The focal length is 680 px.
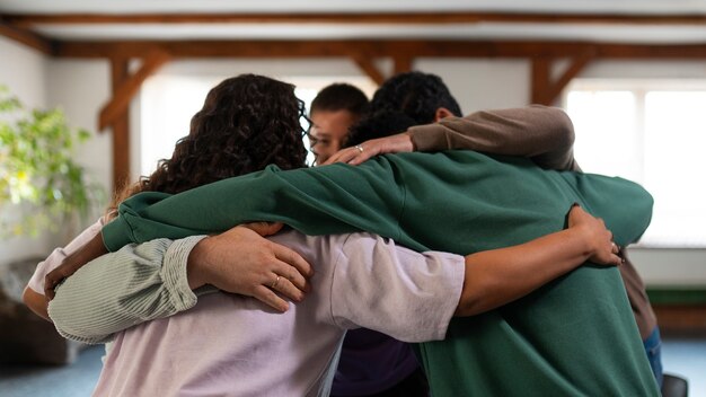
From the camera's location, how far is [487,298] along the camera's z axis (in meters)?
1.05

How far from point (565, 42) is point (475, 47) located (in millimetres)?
863

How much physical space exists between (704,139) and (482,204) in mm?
6318

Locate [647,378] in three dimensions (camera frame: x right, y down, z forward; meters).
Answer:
(0.51, 0.31, 1.19)

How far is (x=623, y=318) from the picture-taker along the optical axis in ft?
3.86

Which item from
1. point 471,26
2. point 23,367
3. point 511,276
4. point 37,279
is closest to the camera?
point 511,276

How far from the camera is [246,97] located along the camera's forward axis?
1252 millimetres

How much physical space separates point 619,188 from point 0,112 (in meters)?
5.16

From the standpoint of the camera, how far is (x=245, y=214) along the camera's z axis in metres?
1.08

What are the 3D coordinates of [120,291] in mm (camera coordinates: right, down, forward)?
(-358, 143, 1048)

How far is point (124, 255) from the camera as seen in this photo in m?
1.08

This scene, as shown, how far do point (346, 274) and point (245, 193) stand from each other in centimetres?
20

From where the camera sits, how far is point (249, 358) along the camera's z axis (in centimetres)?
104

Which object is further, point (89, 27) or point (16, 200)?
point (89, 27)

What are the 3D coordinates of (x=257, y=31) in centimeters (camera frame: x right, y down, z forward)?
(-88, -154, 627)

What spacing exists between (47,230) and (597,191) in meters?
6.32

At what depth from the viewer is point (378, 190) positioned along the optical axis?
3.61 feet

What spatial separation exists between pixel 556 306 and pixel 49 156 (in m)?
5.43

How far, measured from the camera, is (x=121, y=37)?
6.71 meters

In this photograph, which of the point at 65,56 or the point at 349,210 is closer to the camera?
the point at 349,210

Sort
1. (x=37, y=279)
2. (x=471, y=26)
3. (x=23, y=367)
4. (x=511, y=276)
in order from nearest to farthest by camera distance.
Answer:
(x=511, y=276)
(x=37, y=279)
(x=23, y=367)
(x=471, y=26)

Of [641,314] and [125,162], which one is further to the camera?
[125,162]

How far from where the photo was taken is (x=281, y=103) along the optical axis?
1273mm
